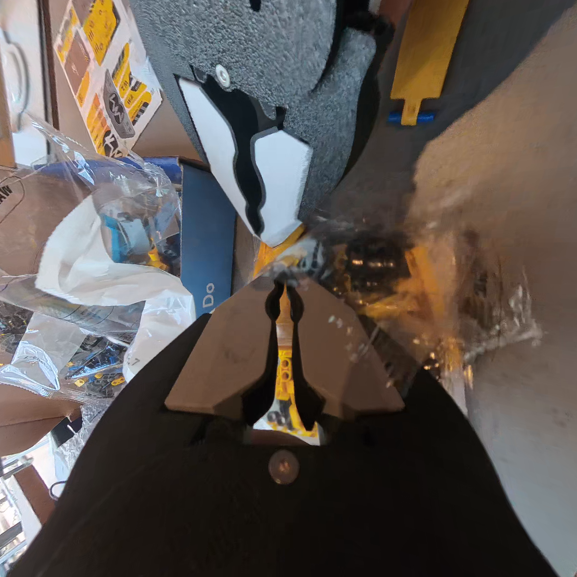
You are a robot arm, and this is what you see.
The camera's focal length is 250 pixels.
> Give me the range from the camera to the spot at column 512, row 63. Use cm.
Its depth is about 12.0 centimetres.
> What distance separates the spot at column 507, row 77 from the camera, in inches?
4.8 inches or so.
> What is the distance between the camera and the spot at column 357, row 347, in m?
The depth is 0.082 metres.
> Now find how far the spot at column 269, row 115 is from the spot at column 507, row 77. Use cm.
Close to 12.4 centimetres.
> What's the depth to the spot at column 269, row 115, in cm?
8.4 centimetres, roughly.
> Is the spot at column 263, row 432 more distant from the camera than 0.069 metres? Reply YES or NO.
YES
